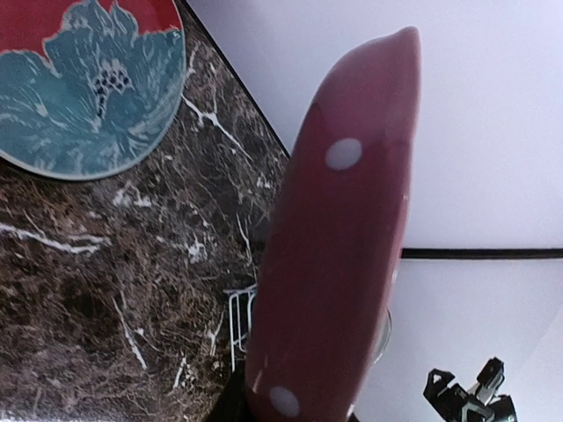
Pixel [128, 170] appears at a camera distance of 0.248 metres.
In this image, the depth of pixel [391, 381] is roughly 0.802 metres.
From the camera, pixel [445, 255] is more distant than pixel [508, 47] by 0.629 metres.
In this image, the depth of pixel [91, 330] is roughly 0.206 metres.
